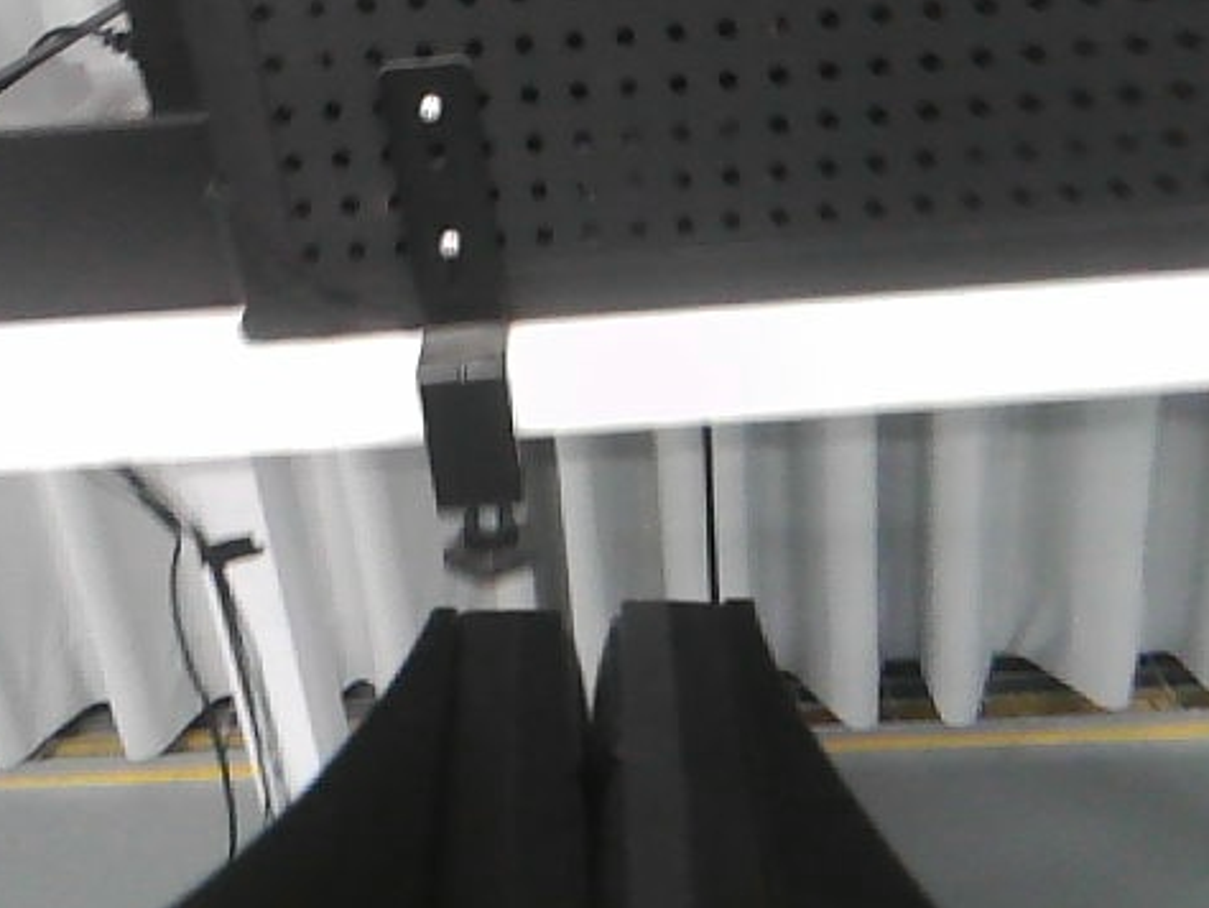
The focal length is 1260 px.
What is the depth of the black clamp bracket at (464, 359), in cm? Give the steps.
Physical size ~ 18.2 cm
Endpoints: (425, 60), (493, 574)
Size in pixels = sqrt((493 - 425)**2 + (574 - 60)**2) = 518 px
Depth = focal length * physical size / size in pixels = 1260 * 18.2 / 518 = 44.3 cm
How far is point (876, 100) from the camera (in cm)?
41.7
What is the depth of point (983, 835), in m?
1.275
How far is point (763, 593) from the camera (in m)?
1.331
